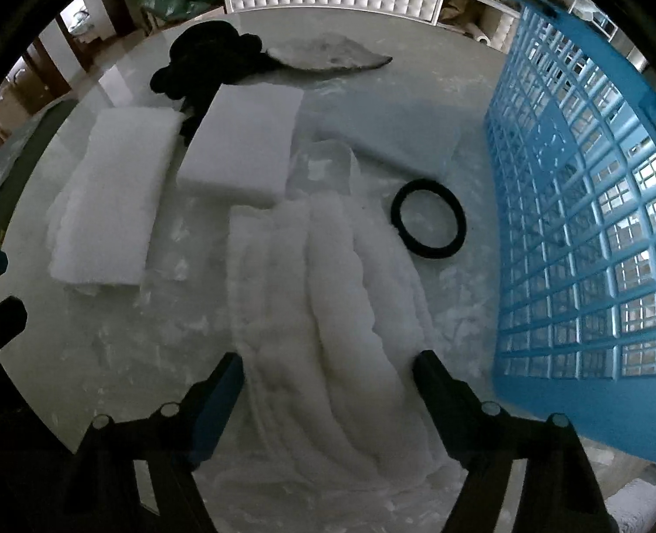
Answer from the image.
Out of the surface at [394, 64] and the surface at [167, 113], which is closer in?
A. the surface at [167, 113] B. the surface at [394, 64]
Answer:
A
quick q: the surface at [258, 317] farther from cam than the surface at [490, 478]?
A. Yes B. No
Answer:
A
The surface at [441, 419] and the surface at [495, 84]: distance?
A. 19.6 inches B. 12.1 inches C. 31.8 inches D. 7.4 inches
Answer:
B
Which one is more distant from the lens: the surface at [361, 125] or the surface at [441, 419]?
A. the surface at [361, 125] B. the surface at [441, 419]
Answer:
A
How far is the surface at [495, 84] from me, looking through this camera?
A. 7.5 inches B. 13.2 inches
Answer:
A
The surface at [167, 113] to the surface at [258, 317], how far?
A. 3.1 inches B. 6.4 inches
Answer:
B
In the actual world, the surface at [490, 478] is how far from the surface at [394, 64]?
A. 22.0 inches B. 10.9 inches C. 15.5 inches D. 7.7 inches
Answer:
B
